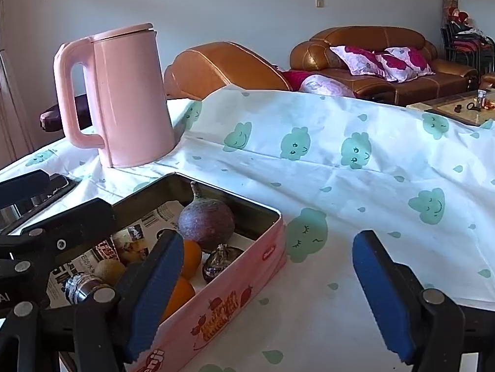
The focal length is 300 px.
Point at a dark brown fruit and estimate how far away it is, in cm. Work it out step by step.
Position in the image: (207, 220)
Endpoints: (185, 207), (229, 238)
Apparent size = sqrt((229 - 185)^2 + (238 - 207)^2) = 54 px
Physical size: about 4.8 cm
Depth = focal length * physical size / apparent size = 300 * 4.8 / 54 = 26.7 cm
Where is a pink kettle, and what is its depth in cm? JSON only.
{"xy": [122, 75], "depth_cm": 39.9}
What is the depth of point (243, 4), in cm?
240.0
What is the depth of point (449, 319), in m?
0.064
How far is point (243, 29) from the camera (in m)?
2.484
